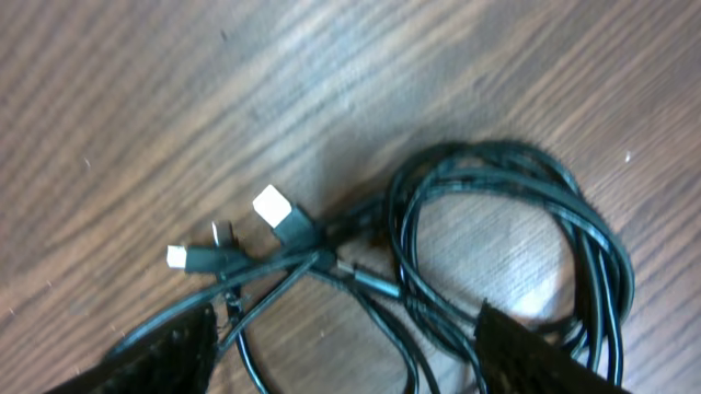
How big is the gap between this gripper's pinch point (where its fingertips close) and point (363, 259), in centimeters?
6.8

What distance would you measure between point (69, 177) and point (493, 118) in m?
0.191

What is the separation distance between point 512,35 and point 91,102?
18.3 cm

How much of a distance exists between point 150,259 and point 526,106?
18.2cm

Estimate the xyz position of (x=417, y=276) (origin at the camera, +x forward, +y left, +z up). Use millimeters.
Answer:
(155, -29, -34)

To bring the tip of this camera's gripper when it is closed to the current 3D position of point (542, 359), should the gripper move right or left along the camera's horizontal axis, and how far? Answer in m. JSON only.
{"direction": "right", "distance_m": 0.037}

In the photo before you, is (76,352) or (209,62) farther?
(76,352)

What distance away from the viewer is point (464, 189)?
0.506 feet

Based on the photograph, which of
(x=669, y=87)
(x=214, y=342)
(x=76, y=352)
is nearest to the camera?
(x=214, y=342)

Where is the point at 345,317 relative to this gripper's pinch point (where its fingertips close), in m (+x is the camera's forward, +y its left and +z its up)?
(0.072, 0.002, -0.023)

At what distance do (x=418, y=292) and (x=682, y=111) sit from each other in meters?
0.138

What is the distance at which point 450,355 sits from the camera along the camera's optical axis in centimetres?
16.7

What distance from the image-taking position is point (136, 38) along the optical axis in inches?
5.93

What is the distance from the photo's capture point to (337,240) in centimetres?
16.1

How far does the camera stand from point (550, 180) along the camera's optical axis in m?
0.154

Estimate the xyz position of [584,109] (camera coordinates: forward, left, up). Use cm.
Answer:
(15.2, -10.0, 3.8)

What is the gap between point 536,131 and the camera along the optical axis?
0.153 m

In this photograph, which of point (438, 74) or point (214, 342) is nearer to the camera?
point (214, 342)

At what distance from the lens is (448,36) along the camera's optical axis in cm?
14.8

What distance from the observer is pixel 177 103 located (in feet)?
0.506

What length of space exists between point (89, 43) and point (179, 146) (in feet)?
0.187

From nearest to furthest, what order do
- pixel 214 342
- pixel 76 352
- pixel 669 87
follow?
pixel 214 342 → pixel 669 87 → pixel 76 352

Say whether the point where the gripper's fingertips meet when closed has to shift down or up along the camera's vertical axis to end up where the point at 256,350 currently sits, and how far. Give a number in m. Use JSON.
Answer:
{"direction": "down", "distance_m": 0.040}

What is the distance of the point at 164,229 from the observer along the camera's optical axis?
163 mm

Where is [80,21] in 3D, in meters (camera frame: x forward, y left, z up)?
(0.150, 0.115, 0.075)

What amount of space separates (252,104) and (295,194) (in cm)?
4.3
